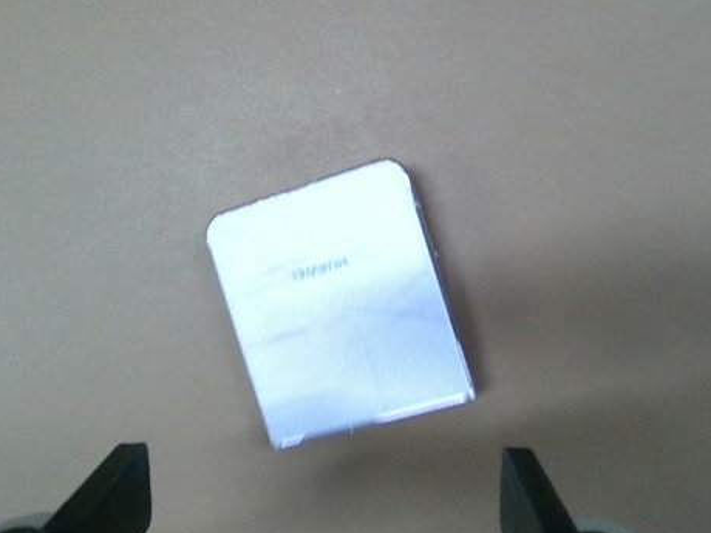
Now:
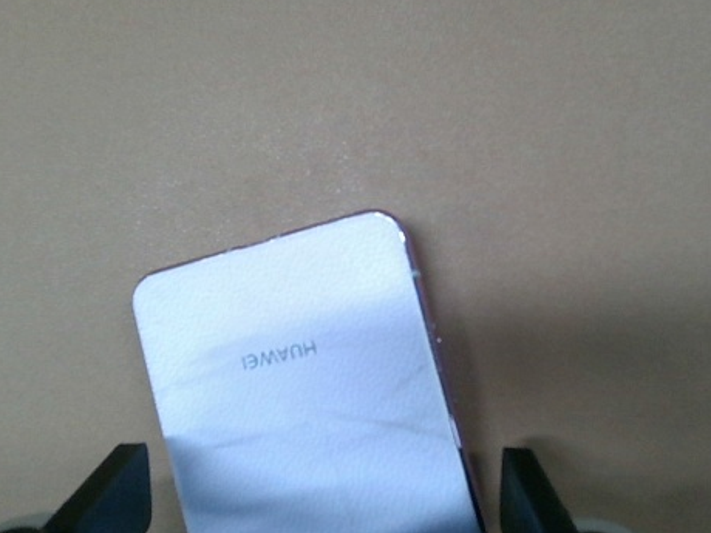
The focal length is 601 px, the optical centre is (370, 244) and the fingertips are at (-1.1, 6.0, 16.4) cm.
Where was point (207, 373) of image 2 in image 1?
[267, 285]
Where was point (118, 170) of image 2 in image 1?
[182, 137]
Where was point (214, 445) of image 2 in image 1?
[275, 337]
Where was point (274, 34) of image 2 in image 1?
[298, 24]
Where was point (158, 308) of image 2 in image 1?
[226, 239]
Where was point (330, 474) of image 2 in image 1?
[361, 353]
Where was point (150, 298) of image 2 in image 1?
[220, 233]
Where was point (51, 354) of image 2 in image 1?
[140, 283]
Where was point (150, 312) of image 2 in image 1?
[221, 243]
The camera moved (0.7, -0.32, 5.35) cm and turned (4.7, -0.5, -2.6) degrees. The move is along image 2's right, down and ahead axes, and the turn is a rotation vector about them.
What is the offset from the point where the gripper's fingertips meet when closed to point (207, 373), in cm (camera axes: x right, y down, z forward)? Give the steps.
Same point in image 1: (267, 285)
Lens distortion: small
Corrected for the turn = (267, 285) rotated by (-4.7, 0.5, 2.6) degrees = (269, 330)
Shift in x = 269 - 207 = 62 px
Pixels from centre = 269 - 370 = -101 px
Depth = (focal length · move right - pixels from centre · move ahead) / shift = (601 · 0.7 - (-101) · 5.35) / 62 = (420.7 - (-540.35)) / 62 = 961.05 / 62 = 15.5 cm
Right of the camera = (x - centre x) · depth / focal length = (207 - 370) · 15.5 / 601 = -4.2 cm
Down from the camera = (y - centre y) · depth / focal length = (373 - 244) · 15.5 / 601 = 3.3 cm
Offset = (right, down, depth) - fingertips = (-4.2, 3.3, 15.5) - (-1.1, 6.0, 16.4) = (-3.1, -2.7, -0.9) cm
Would closing now pinch that exact spot? no
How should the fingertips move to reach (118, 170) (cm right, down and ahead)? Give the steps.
Same point in image 1: (182, 137)
Lens distortion: small
Corrected for the turn = (182, 137) rotated by (-4.7, 0.5, 2.6) degrees = (194, 179)
Shift in x = 194 - 118 = 76 px
Pixels from centre = 194 - 370 = -176 px
Depth = (focal length · move right - pixels from centre · move ahead) / shift = (601 · 0.7 - (-176) · 5.35) / 76 = (420.7 - (-941.6)) / 76 = 1362.3 / 76 = 17.9 cm
Right of the camera = (x - centre x) · depth / focal length = (118 - 370) · 17.9 / 601 = -7.5 cm
Down from the camera = (y - centre y) · depth / focal length = (170 - 244) · 17.9 / 601 = -2.2 cm
Offset = (right, down, depth) - fingertips = (-7.5, -2.2, 17.9) - (-1.1, 6.0, 16.4) = (-6.4, -8.2, 1.5) cm
Would closing now pinch that exact spot? no
